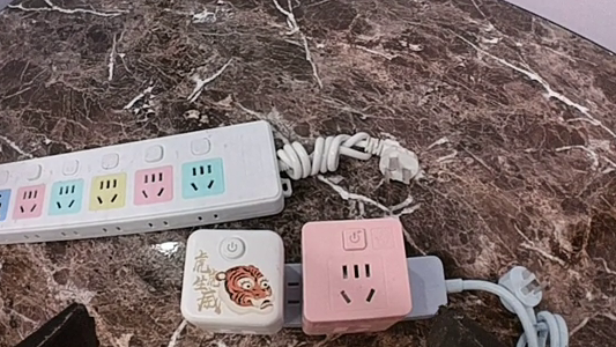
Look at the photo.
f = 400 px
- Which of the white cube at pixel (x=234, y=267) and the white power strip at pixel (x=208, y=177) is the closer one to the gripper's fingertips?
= white cube
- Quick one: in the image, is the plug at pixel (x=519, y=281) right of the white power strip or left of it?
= right
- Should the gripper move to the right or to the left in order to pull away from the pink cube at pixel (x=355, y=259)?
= left
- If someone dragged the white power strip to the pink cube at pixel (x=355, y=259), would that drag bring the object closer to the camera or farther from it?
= closer
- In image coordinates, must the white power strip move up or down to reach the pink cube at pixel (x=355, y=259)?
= down
